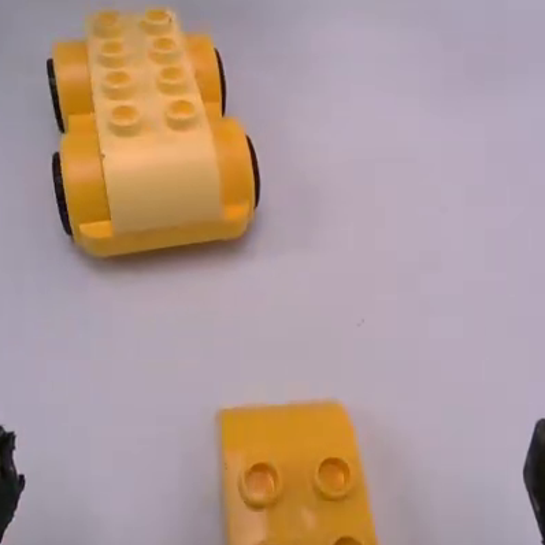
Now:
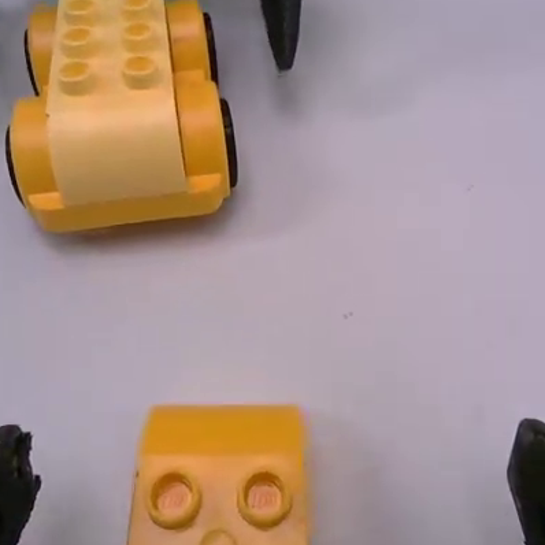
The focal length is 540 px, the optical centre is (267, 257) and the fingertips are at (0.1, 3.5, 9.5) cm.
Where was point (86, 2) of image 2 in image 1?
[119, 44]
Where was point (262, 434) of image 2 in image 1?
[322, 427]
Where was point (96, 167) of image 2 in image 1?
[146, 201]
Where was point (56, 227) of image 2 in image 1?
[102, 252]
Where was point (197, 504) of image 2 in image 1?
[282, 487]
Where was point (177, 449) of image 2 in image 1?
[255, 444]
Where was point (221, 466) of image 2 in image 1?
[295, 454]
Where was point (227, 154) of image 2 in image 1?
[255, 185]
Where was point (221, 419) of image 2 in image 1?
[285, 416]
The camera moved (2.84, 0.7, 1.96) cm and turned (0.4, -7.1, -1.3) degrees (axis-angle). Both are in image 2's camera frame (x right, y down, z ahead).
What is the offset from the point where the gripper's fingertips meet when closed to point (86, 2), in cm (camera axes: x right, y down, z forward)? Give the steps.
In image 1: (119, 44)
Lens distortion: small
Without the rotation = (119, 44) rotated by (-0.4, 7.1, 1.3) degrees = (194, 51)
Disparity in x = 194 - 86 = 108 px
Pixels from centre = 194 - 267 = -73 px
Depth = (focal length * move right - pixels from centre * move ahead) / disparity = (540 * 2.84 - (-73) * 1.96) / 108 = (1533.6 - (-143.08)) / 108 = 1676.68 / 108 = 15.5 cm
Right of the camera = (x - centre x) * depth / focal length = (86 - 267) * 15.5 / 540 = -5.2 cm
Down from the camera = (y - centre y) * depth / focal length = (2 - 257) * 15.5 / 540 = -7.3 cm
Offset = (right, down, depth) - fingertips = (-5.2, -7.3, 15.5) - (0.1, 3.5, 9.5) = (-5.3, -10.8, 6.0) cm
If I closed now, would that point be between the fingertips? no
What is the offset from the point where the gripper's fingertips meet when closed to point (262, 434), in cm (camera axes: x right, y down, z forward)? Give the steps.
In image 1: (322, 427)
Lens distortion: small
Without the rotation = (322, 427) rotated by (-0.4, 7.1, 1.3) degrees = (387, 437)
Disparity in x = 387 - 262 = 125 px
Pixels from centre = 387 - 267 = 120 px
Depth = (focal length * move right - pixels from centre * move ahead) / disparity = (540 * 2.84 - 120 * 1.96) / 125 = (1533.6 - 235.2) / 125 = 1298.4 / 125 = 10.4 cm
Right of the camera = (x - centre x) * depth / focal length = (262 - 267) * 10.4 / 540 = -0.1 cm
Down from the camera = (y - centre y) * depth / focal length = (434 - 257) * 10.4 / 540 = 3.4 cm
Offset = (right, down, depth) - fingertips = (-0.1, 3.4, 10.4) - (0.1, 3.5, 9.5) = (-0.2, -0.1, 0.9) cm
If I closed now, would that point be between the fingertips? maybe
